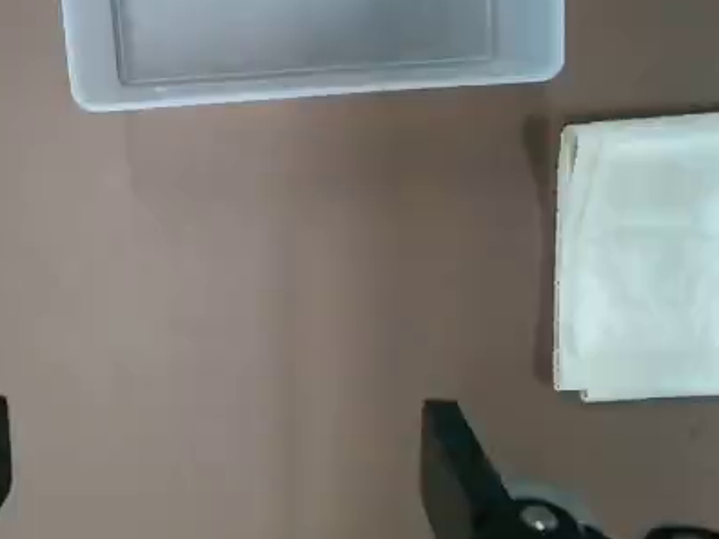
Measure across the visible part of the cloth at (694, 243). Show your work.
Physical span ≈ 23.6 cm
Opposite edges: (694, 117), (694, 394)
Apparent span = 394 - 117 = 277 px
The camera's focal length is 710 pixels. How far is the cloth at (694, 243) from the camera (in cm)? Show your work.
Depth = focal length * physical span / apparent span = 710 * 23.6 / 277 = 60.5 cm
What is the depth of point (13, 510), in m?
0.619
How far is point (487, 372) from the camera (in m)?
0.598
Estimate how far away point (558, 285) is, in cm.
58.1
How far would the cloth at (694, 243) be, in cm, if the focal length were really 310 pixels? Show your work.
Depth = focal length * physical span / apparent span = 310 * 23.6 / 277 = 26.4 cm
